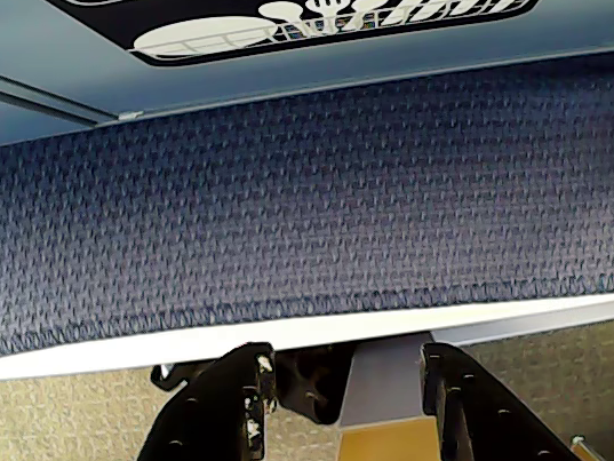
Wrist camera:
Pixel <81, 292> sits 9.7 in from the camera.
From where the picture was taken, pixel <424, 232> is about 9.3 in away.
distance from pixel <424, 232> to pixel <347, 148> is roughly 1.4 in
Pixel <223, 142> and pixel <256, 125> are 0.5 in apart.
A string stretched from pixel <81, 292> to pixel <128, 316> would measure 0.7 in.
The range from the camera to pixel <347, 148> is 9.2 in.
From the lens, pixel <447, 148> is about 9.1 in away.
